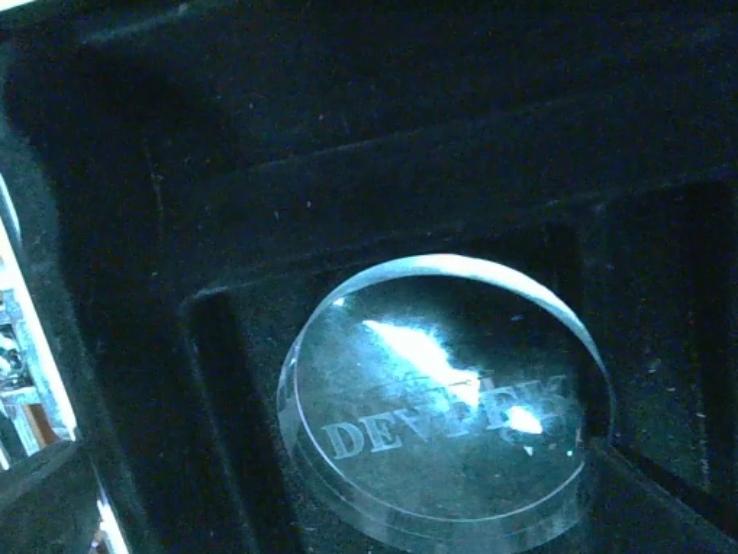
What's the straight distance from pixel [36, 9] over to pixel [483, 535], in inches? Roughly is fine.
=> It's about 5 inches.
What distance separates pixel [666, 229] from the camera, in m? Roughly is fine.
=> Somewhere near 0.10 meters.
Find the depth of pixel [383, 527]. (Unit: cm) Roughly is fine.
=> That's 12 centimeters.
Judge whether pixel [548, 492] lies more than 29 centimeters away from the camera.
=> No.
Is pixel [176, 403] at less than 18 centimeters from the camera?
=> Yes.
